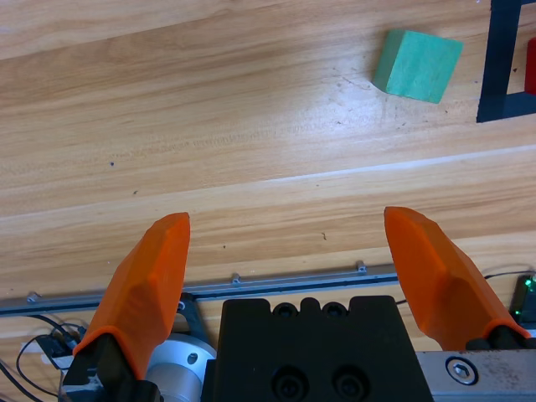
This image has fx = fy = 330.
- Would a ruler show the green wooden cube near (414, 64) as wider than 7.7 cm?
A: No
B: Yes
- A: No
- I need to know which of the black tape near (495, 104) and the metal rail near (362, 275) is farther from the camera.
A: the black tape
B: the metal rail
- B: the metal rail
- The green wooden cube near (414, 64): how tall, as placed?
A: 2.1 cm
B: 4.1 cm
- B: 4.1 cm
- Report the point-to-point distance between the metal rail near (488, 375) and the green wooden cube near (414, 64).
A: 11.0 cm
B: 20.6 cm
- B: 20.6 cm
